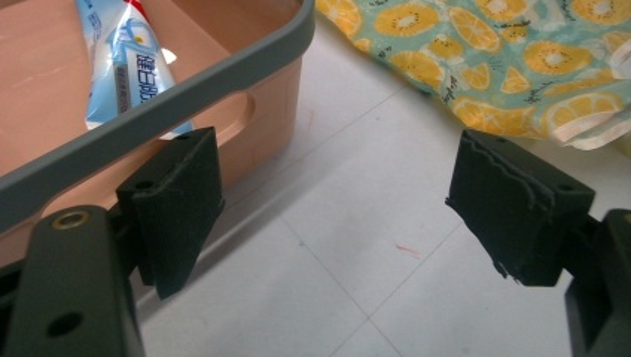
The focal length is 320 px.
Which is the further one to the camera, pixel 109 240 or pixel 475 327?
pixel 475 327

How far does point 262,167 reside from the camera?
19.4 centimetres

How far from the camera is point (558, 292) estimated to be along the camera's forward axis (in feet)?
0.548

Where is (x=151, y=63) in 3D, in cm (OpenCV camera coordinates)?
(-9.8, -6.9, 19.3)

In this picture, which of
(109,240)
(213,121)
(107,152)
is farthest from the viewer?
(213,121)

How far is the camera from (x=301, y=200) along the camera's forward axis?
0.185 metres

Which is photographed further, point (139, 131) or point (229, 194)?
point (229, 194)

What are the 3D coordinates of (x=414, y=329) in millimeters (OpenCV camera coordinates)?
(48, 73, 154)

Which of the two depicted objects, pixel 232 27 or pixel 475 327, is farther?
pixel 232 27

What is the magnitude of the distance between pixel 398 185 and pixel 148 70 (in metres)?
0.164

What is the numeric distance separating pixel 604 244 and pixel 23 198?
14.5 cm

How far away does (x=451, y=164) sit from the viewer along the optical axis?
203 mm

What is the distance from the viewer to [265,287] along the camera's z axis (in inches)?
6.27

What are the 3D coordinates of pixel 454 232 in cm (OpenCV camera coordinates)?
(7.9, 3.1, 18.0)

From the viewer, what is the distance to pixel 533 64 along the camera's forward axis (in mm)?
245

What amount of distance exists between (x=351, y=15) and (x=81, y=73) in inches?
7.85

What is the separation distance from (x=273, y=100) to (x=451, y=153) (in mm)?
123

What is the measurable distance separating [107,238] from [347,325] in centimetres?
12.0

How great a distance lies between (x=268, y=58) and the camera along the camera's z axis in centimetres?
12.5

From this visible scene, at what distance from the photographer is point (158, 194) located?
0.234 ft

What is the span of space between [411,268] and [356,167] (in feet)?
0.218

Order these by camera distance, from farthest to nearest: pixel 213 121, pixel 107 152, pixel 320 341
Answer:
pixel 213 121
pixel 320 341
pixel 107 152

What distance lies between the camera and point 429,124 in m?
0.219
